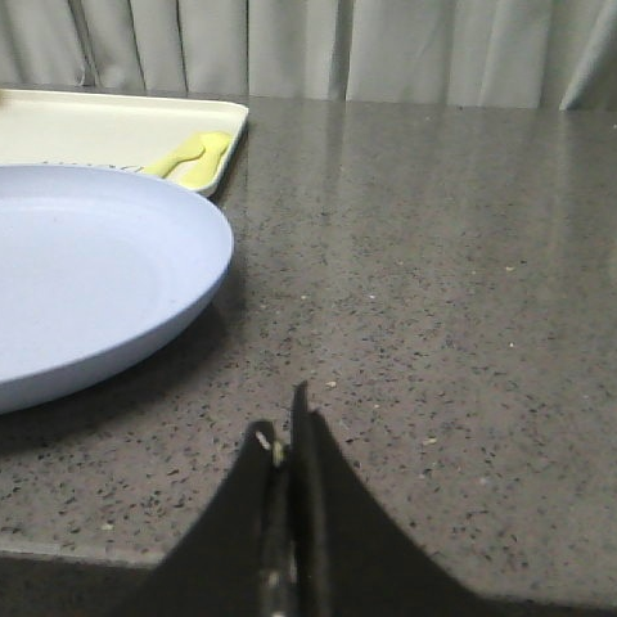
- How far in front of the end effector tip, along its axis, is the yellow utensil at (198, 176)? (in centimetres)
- 35.0 centimetres.
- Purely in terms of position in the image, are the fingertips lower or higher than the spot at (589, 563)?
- In the image, the fingertips appear higher than the spot at (589, 563).
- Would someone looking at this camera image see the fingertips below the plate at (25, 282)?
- Yes.
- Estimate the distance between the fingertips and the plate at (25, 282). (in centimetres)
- approx 23.7 centimetres
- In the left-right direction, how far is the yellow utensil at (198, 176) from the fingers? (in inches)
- That's 2.4 inches left.
